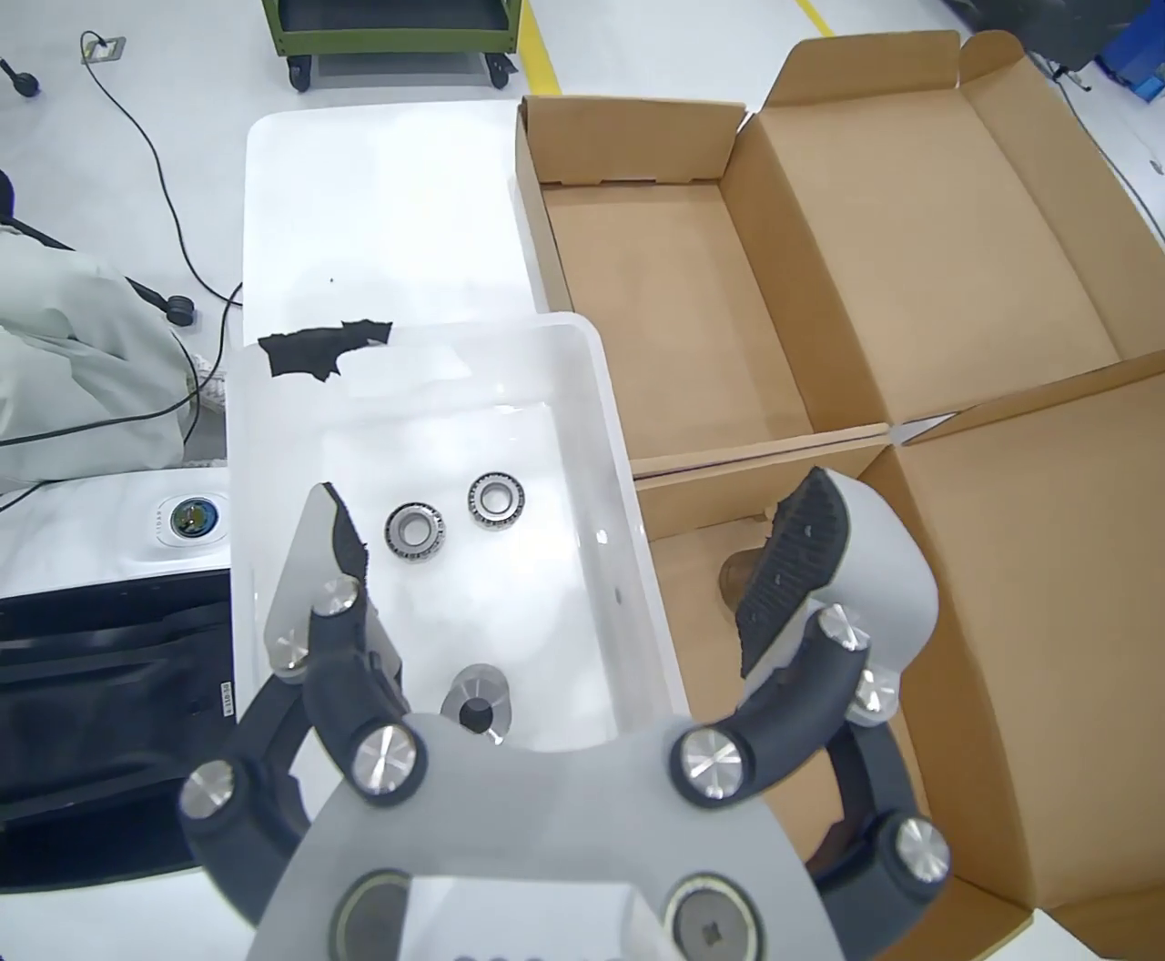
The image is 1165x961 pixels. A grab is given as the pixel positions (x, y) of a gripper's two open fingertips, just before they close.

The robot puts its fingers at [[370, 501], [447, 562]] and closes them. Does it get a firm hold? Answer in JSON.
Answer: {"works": false, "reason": "blocked"}

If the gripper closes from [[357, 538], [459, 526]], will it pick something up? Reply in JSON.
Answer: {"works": false, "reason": "blocked"}

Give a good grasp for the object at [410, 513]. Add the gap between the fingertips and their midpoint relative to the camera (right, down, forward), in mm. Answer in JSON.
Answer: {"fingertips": [[416, 575], [418, 491]], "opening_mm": 57, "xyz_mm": [-102, 48, 293]}

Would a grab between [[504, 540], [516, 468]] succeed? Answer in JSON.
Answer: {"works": true}

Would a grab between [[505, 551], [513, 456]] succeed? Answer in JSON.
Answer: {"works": true}

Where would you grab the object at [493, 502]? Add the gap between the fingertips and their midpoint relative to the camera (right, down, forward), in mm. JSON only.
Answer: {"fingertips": [[454, 511], [538, 491]], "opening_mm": 59, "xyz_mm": [-51, 28, 305]}

